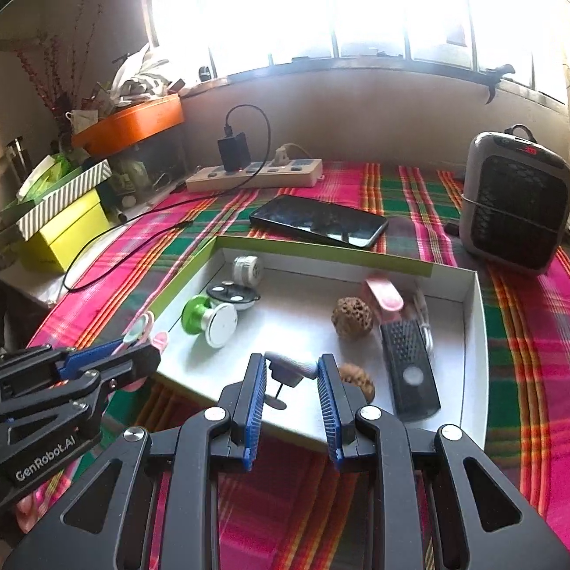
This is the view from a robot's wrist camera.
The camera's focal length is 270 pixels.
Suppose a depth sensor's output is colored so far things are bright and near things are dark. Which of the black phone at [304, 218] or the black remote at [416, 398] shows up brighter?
the black phone
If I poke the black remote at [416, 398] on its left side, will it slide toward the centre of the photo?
no
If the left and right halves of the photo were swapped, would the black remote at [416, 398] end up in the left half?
yes
